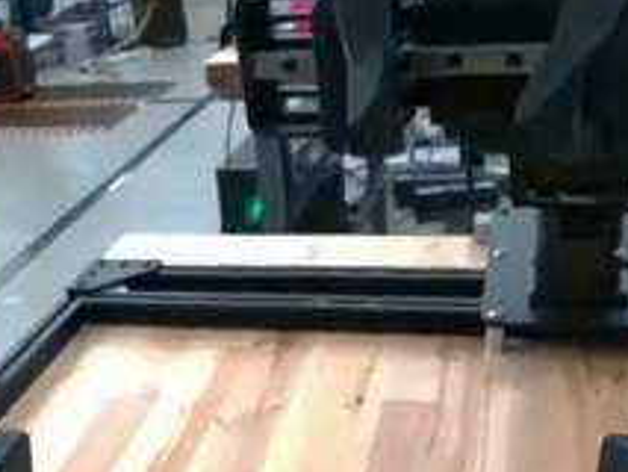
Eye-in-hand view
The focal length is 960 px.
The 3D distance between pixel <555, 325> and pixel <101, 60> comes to 5.584 m.
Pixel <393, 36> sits 0.341 m from the camera.
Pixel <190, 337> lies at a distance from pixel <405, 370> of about 0.169 m.
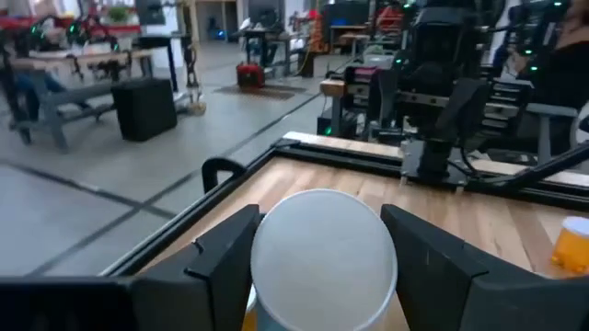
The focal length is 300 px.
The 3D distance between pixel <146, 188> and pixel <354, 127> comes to 1.721 m.
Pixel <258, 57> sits 5.629 m from the camera.
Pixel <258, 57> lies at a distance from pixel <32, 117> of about 3.654 m.
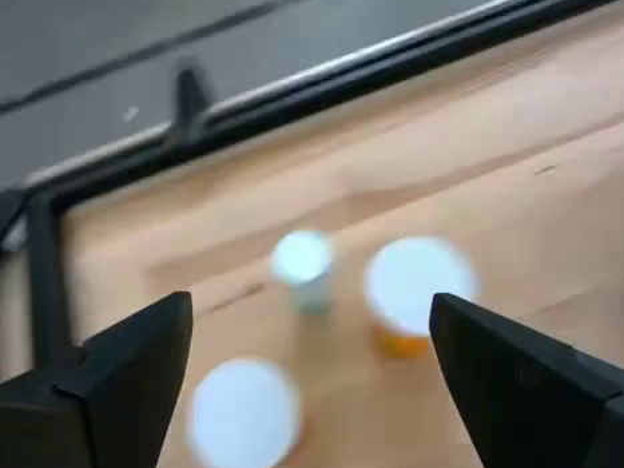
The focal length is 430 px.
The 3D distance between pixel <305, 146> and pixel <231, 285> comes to 0.116 m.
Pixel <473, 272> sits 0.264 m from the camera.
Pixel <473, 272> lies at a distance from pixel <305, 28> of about 1.596 m.
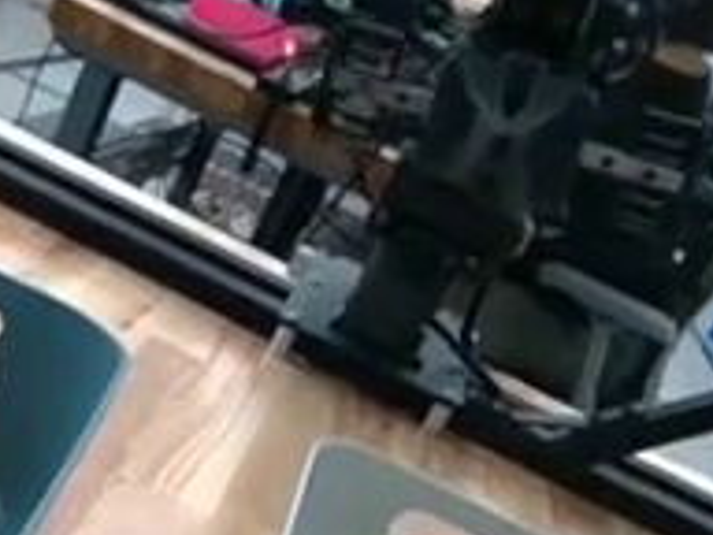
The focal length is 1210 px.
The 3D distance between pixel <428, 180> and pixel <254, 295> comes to 0.135 m.
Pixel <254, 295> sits 0.777 m from the camera.
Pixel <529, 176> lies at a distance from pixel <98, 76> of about 1.280 m.
